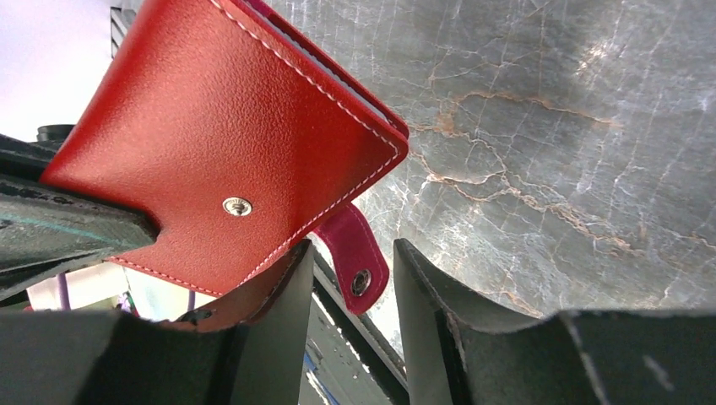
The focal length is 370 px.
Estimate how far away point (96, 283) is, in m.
0.773
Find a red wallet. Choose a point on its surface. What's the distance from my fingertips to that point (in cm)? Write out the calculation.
Where the fingertips would meet: at (353, 245), depth ≈ 14.9 cm
Red wallet: at (227, 117), depth ≈ 9.4 cm
Forward = object depth - fingertip depth = 9.4 - 14.9 = -5.5 cm
Right of the fingertips ≈ -3.2 cm
Down from the fingertips ≈ -3.9 cm
Distance = √(forward² + right² + down²) = √((-5.5)² + (-3.2)² + (-3.9)²) = 7.5 cm
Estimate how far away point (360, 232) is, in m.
0.131
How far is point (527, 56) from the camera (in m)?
0.144
